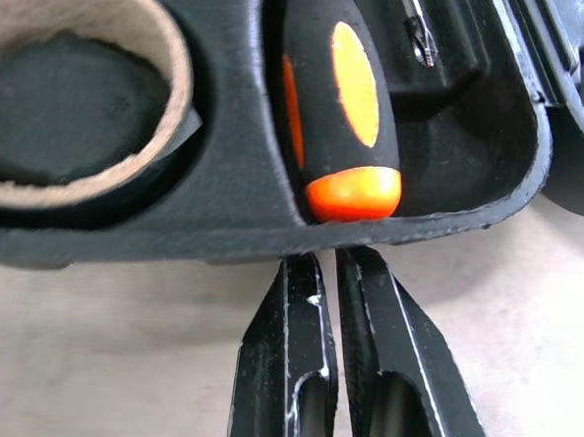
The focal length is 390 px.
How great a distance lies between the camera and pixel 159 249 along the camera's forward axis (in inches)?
2.97

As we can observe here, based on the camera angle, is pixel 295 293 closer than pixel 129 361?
Yes

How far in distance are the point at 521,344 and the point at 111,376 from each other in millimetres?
116

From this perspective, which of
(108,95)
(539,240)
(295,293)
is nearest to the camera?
(295,293)

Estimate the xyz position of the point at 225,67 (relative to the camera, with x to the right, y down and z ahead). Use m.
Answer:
(-0.016, -0.037, 0.094)

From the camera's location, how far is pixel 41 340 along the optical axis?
0.318ft

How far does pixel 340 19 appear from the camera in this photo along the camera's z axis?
0.310ft

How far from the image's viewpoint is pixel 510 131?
0.349ft

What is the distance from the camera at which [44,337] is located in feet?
0.32

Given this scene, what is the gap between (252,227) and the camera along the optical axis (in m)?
0.08

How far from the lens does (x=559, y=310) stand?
12.2 centimetres

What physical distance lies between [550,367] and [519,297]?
0.02m

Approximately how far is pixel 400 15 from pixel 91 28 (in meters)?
0.09

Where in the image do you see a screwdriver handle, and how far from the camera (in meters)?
(347, 104), 0.090 meters

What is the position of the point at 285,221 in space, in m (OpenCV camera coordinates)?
(-0.001, 0.001, 0.085)

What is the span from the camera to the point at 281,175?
3.53 inches

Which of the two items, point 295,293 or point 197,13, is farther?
point 197,13

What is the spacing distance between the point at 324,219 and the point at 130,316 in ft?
0.19

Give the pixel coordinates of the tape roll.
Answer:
[164,55]
